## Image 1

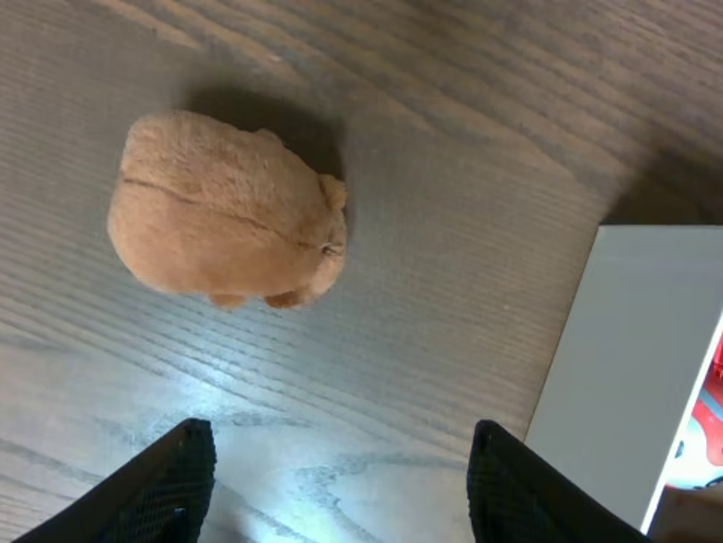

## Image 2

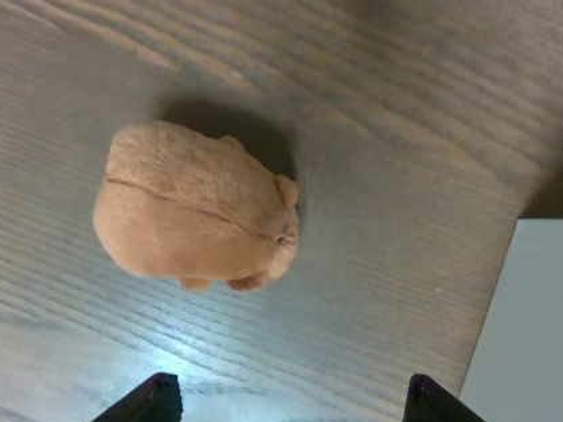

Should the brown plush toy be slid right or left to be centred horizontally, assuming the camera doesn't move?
Right.

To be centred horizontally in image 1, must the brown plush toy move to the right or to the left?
Right.

